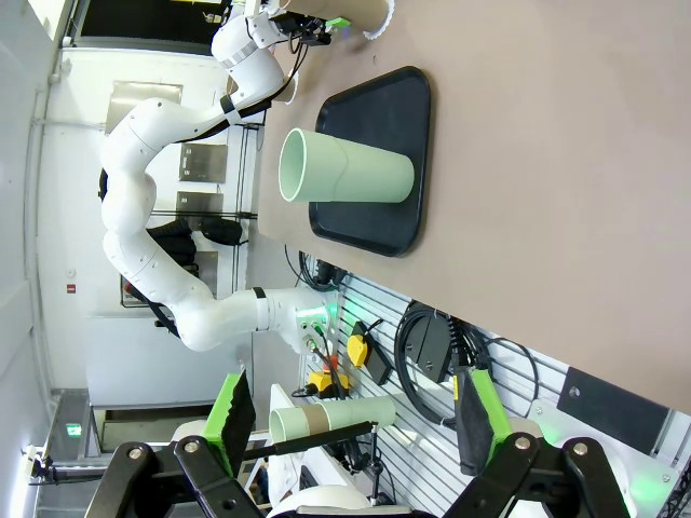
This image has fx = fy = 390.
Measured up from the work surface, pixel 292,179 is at 0.14 m.
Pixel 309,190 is 0.15 m above the work surface.
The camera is 0.32 m above the work surface.
